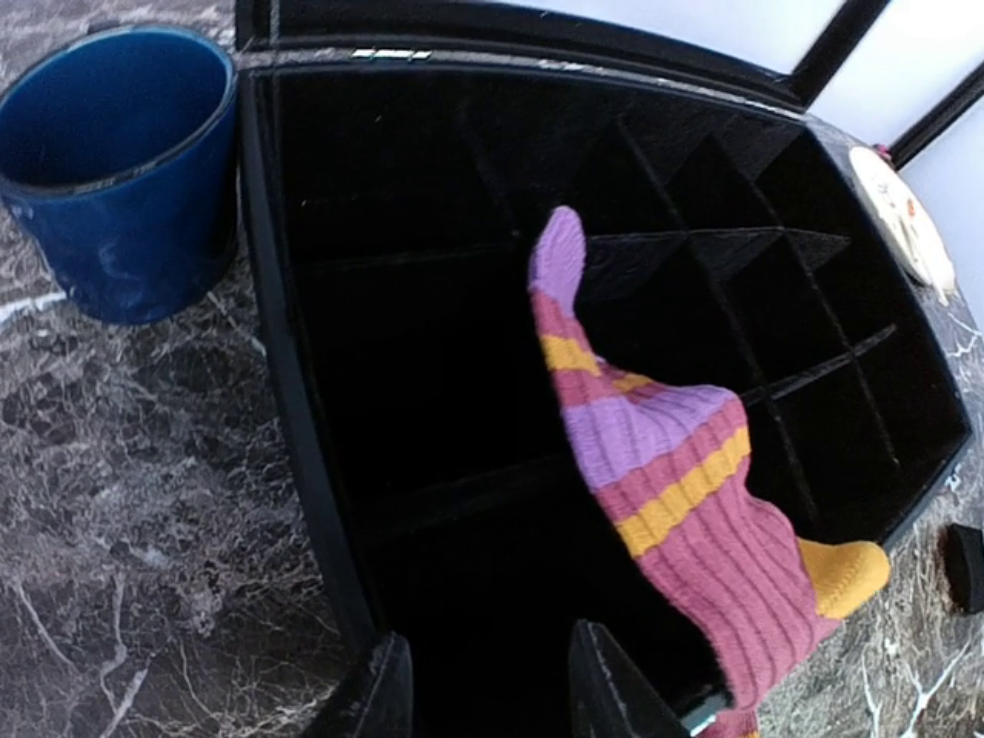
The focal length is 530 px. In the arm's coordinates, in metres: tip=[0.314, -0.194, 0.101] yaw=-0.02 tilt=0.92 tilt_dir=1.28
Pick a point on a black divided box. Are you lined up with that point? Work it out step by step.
Black divided box: at (408, 172)
Where the gripper would land if lowered vertically: (405, 633)
Gap right in the image: about -0.013 m
Gap up in the image: about 0.190 m
Image right, in the arm's axes = (cos(yaw), sin(yaw)) = (cos(-0.02), sin(-0.02)) = (1.000, -0.020)
Image up, in the arm's axes = (-sin(yaw), cos(yaw)) = (0.020, 1.000)
Move = gap right * image right + gap up * image up = -0.013 * (1.000, -0.020) + 0.190 * (0.020, 1.000) = (-0.009, 0.190) m
New position = tip + move = (0.314, -0.194) + (-0.009, 0.190) = (0.305, -0.004) m
Length of the move = sqrt((-0.009)^2 + 0.190^2) = 0.190 m
Lined up (within 0.02 m)? 0.190 >= 0.02, so no
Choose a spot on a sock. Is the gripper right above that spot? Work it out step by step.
Sock: at (661, 449)
Where the gripper would land if lowered vertically: (405, 633)
Gap right in the image: about 0.061 m
Gap up in the image: about 0.052 m
Image right, in the arm's axes = (cos(yaw), sin(yaw)) = (cos(-0.02), sin(-0.02)) = (1.000, -0.020)
Image up, in the arm's axes = (-sin(yaw), cos(yaw)) = (0.020, 1.000)
Move = gap right * image right + gap up * image up = 0.061 * (1.000, -0.020) + 0.052 * (0.020, 1.000) = (0.062, 0.051) m
New position = tip + move = (0.314, -0.194) + (0.062, 0.051) = (0.376, -0.143) m
Length of the move = sqrt(0.062^2 + 0.051^2) = 0.080 m
Lined up (within 0.02 m)? 0.080 >= 0.02, so no
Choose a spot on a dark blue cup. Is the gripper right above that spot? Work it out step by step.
Dark blue cup: at (117, 129)
Where the gripper would land if lowered vertically: (405, 633)
Gap right in the image: about -0.142 m
Gap up in the image: about 0.173 m
Image right, in the arm's axes = (cos(yaw), sin(yaw)) = (cos(-0.02), sin(-0.02)) = (1.000, -0.020)
Image up, in the arm's axes = (-sin(yaw), cos(yaw)) = (0.020, 1.000)
Move = gap right * image right + gap up * image up = -0.142 * (1.000, -0.020) + 0.173 * (0.020, 1.000) = (-0.139, 0.176) m
New position = tip + move = (0.314, -0.194) + (-0.139, 0.176) = (0.175, -0.018) m
Length of the move = sqrt((-0.139)^2 + 0.176^2) = 0.224 m
Lined up (within 0.02 m)? 0.224 >= 0.02, so no
